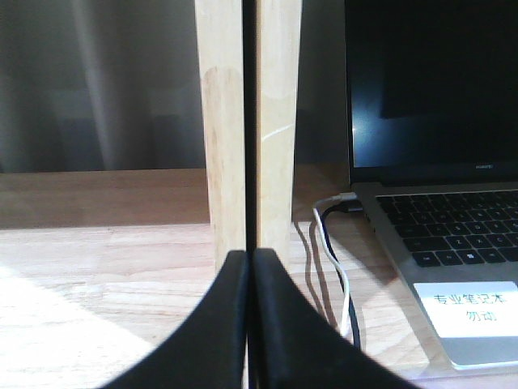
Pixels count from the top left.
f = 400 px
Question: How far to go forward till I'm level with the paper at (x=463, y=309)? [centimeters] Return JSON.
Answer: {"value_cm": 12.8}

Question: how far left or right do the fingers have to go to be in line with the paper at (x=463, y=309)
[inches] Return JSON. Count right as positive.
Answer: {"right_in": 6.1}

